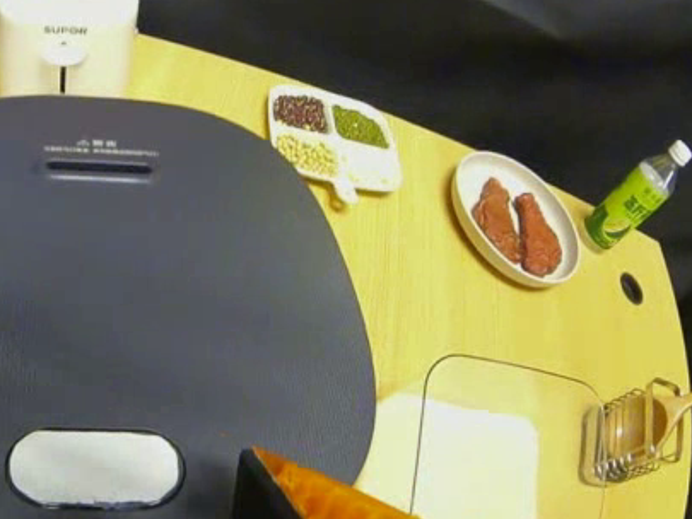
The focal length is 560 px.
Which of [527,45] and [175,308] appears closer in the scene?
[175,308]

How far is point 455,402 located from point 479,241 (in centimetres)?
20.6

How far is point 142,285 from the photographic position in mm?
183

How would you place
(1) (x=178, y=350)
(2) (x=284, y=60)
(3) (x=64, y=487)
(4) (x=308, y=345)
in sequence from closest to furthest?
(3) (x=64, y=487)
(1) (x=178, y=350)
(4) (x=308, y=345)
(2) (x=284, y=60)

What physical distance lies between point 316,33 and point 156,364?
64.9 centimetres

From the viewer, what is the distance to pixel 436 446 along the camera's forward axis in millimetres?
424

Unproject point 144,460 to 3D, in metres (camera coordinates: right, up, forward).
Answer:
(-0.057, -0.071, 0.149)

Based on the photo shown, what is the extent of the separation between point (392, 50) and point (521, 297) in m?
0.41

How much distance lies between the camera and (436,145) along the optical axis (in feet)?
2.27

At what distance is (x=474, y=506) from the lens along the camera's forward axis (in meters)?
0.41

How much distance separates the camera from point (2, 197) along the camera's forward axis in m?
0.18

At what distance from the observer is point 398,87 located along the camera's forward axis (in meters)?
0.78

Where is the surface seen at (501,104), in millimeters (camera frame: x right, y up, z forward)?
(261, 260, 809)

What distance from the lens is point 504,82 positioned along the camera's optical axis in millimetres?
774

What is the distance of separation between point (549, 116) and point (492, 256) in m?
0.38

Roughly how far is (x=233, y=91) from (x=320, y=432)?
0.51 metres

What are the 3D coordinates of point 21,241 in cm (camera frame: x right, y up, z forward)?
(-11.5, 0.7, 17.0)

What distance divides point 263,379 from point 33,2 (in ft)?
1.18

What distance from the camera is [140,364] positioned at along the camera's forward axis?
0.546 ft

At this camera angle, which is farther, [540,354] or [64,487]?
[540,354]

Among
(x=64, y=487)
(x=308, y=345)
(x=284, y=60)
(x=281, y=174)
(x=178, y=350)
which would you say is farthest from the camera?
(x=284, y=60)

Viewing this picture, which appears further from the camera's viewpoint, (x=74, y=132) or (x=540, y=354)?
(x=540, y=354)

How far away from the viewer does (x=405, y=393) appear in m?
0.44
